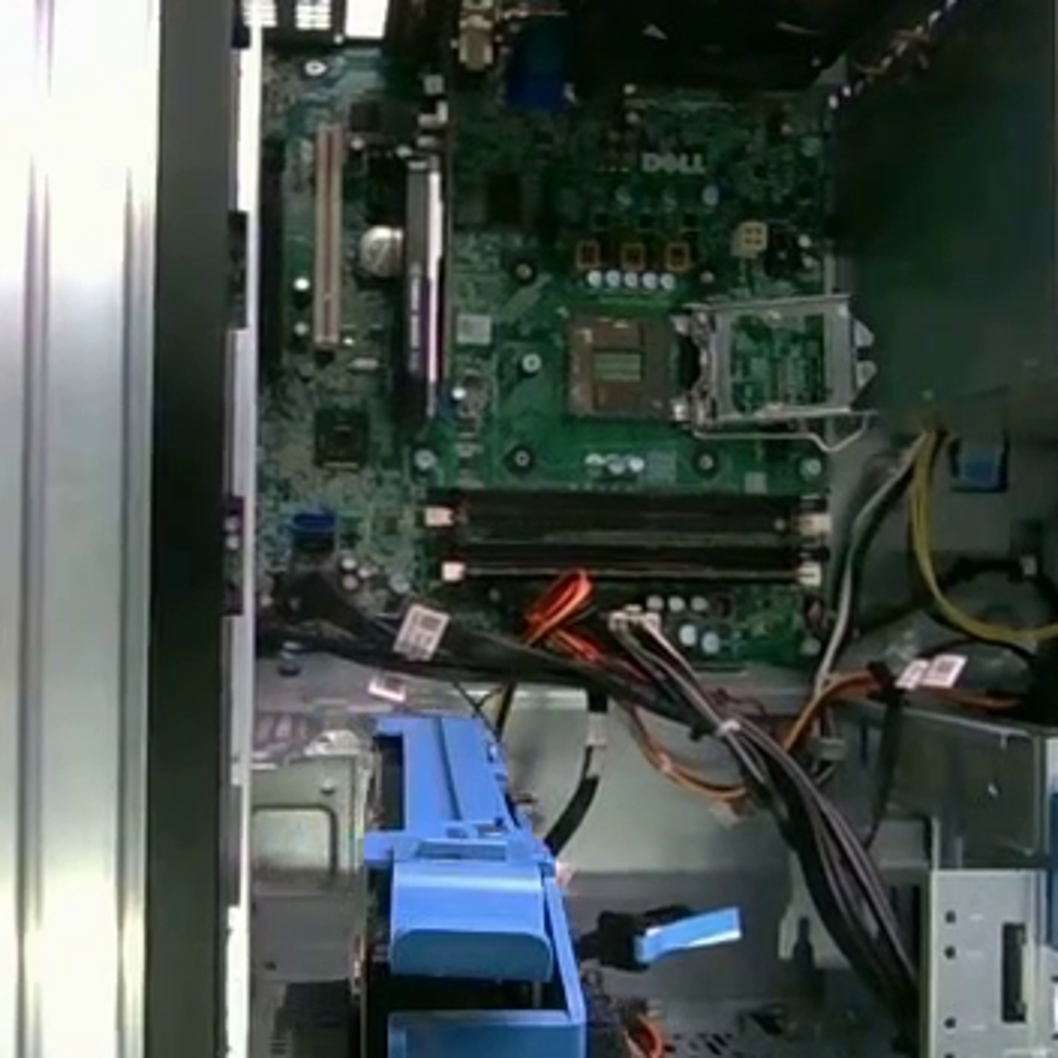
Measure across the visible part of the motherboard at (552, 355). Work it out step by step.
Real size ≈ 20.2 cm
Edge pixels: (525, 609), (580, 107)
Apparent size = sqrt((580 - 525)^2 + (609 - 107)^2) = 505 px
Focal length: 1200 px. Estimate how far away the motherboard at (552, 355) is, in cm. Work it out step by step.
Depth = focal length * real size / apparent size = 1200 * 20.2 / 505 = 48.0 cm
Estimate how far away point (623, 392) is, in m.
0.47
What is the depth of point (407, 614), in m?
0.39
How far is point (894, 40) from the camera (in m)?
0.43
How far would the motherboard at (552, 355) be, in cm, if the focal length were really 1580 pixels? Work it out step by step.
Depth = focal length * real size / apparent size = 1580 * 20.2 / 505 = 63.2 cm
